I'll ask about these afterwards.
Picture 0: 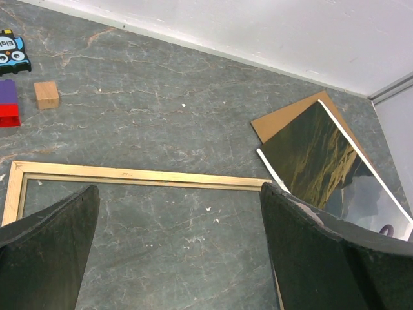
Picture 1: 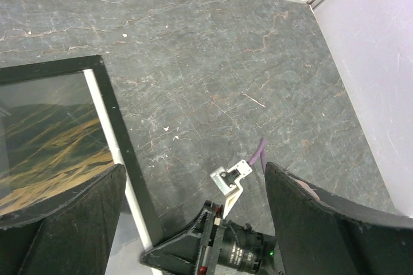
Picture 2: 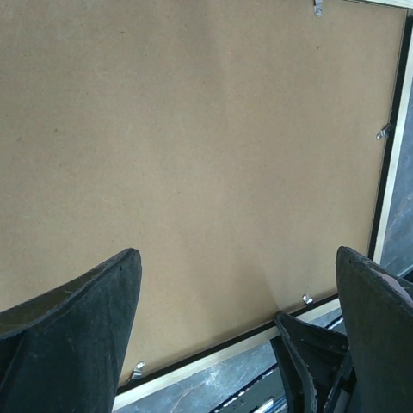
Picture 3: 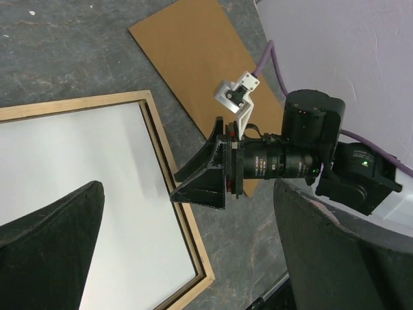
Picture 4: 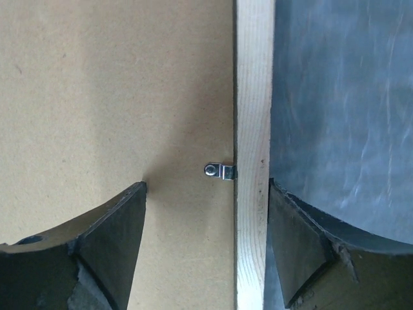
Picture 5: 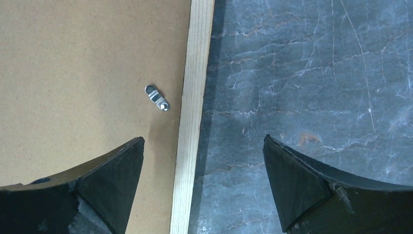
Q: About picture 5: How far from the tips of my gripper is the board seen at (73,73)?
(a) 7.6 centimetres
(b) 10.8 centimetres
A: (b)
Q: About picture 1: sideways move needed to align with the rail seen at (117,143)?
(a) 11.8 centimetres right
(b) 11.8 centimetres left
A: (b)
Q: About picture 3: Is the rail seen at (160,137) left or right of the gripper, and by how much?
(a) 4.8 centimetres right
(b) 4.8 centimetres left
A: (b)
